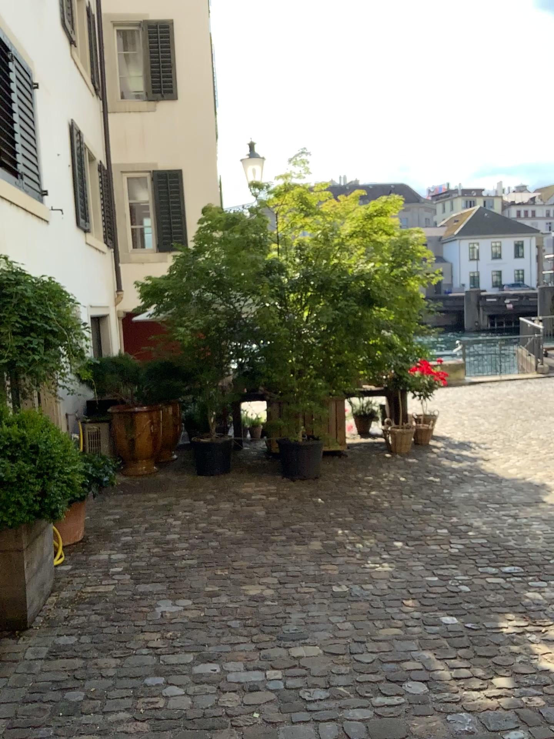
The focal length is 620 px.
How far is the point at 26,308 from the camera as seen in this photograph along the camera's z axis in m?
4.22

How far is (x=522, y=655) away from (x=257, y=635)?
4.06 feet

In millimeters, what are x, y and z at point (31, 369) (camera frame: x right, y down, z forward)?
(-1611, 14, 4047)

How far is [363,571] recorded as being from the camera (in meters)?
3.84

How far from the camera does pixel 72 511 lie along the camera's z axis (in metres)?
4.42

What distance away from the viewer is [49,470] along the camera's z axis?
3.26 metres

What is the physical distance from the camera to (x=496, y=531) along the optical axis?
4.48 meters

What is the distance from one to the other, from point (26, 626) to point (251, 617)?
115cm

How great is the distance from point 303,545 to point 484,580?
4.12 feet

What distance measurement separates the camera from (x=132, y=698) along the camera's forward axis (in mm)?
2527

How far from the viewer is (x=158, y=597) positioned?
3.50m

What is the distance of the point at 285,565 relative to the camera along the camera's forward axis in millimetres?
3971

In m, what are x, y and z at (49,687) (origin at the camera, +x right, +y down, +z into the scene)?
(-0.97, 1.35, 2.62)

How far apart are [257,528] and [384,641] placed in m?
1.91

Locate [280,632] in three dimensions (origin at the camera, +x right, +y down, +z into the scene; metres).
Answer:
(0.01, 1.31, 3.07)

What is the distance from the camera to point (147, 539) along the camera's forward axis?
14.9ft
